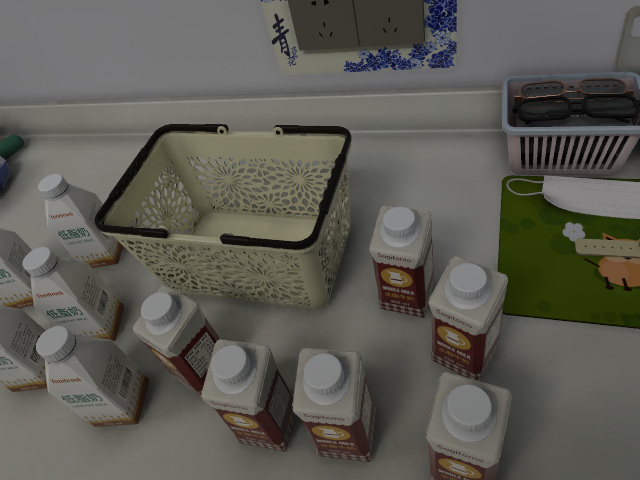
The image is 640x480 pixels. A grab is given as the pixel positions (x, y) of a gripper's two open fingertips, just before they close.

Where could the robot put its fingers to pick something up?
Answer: [[47, 391], [76, 329]]

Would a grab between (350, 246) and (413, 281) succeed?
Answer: No

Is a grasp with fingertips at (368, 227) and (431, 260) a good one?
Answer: Yes

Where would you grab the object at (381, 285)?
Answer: [[364, 233], [439, 245]]

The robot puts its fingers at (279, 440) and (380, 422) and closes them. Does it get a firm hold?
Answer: No

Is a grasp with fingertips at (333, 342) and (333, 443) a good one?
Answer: Yes

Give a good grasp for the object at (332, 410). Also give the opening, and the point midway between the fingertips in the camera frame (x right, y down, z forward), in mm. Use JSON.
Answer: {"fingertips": [[285, 385], [375, 391]], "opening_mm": 76, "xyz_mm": [8, 123, 433]}

